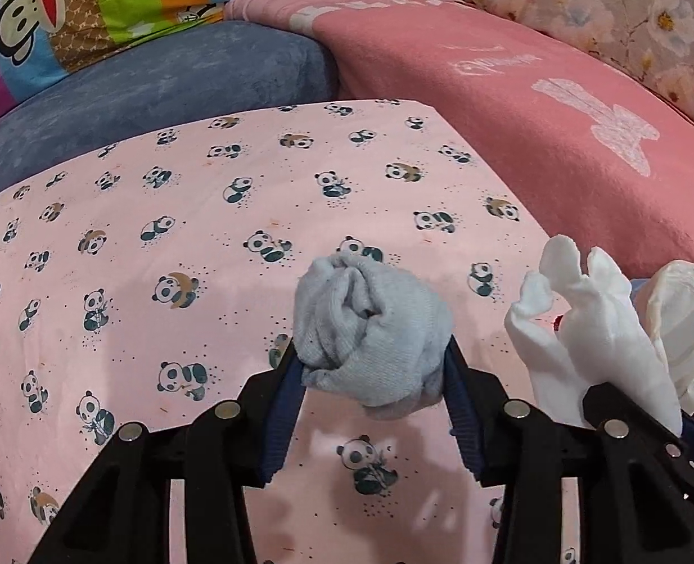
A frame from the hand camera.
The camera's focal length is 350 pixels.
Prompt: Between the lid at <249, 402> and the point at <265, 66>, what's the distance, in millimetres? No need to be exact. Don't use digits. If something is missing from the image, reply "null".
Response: null

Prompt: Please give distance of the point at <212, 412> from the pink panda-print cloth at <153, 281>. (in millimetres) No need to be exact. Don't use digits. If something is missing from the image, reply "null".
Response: one hundred eighty-seven millimetres

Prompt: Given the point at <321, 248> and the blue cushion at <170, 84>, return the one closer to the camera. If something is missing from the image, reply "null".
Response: the point at <321, 248>

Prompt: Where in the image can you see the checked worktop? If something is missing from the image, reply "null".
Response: null

